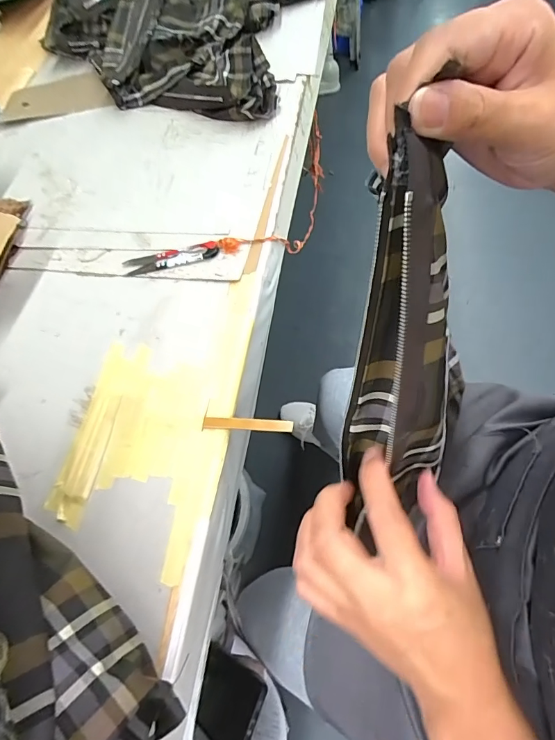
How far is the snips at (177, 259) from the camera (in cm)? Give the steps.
Edges: (125, 268), (220, 248)
Real size ≈ 10.8 cm
Size in pixels = √((220 - 125)² + (268 - 248)²) = 97 px
Focal length ≈ 420 px
Distance = focal length × real size / size in pixels = 420 × 10.8 / 97 = 46.8 cm
